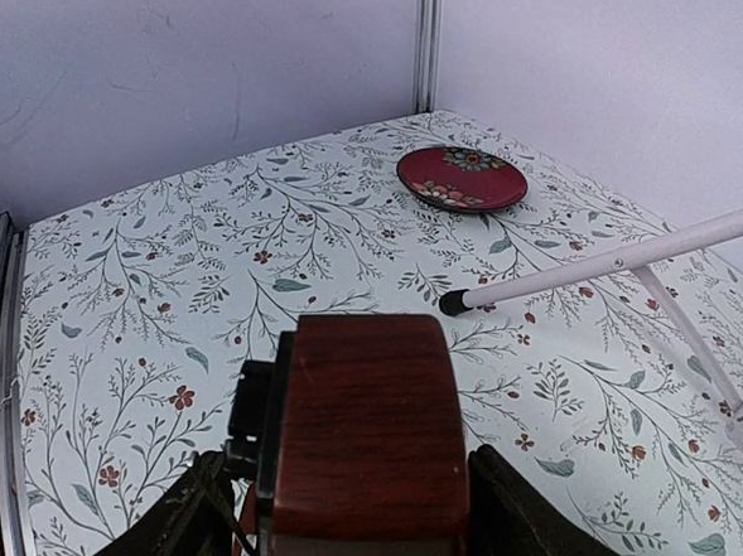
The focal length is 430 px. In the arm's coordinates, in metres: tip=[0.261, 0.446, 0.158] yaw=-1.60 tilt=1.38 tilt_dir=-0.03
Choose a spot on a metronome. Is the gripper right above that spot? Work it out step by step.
Metronome: pixel (371, 430)
Spot straight below the gripper: (346, 470)
Offset right in the image ≈ 0.004 m
Offset up in the image ≈ -0.017 m, after correcting for the viewing angle (in raw pixels, the point is above the landing spot)
Image right, in the arm's axes = (cos(yaw), sin(yaw)) = (cos(-1.60), sin(-1.60)) = (-0.029, -1.000)
Image up, in the arm's axes = (-sin(yaw), cos(yaw)) = (1.000, -0.029)
Move = offset right × image right + offset up × image up = 0.004 × (-0.029, -1.000) + (-0.017) × (1.000, -0.029) = (-0.017, -0.004) m
New position = tip + move = (0.261, 0.446) + (-0.017, -0.004) = (0.244, 0.442) m
Distance to move = √((-0.017)² + (-0.004)²) = 0.017 m
Lined up (within 0.02 m)? 0.017 < 0.02, so yes
